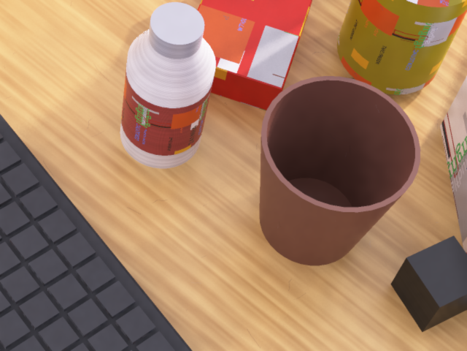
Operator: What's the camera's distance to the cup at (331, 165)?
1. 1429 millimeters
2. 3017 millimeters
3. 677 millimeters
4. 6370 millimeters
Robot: 3
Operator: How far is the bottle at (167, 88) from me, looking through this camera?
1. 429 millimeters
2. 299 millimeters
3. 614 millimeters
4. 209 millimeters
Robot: 3
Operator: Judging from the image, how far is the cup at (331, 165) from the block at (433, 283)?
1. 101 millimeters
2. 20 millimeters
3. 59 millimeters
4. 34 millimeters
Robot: 1
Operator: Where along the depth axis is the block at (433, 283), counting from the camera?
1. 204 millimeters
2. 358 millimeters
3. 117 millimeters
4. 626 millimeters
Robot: 4
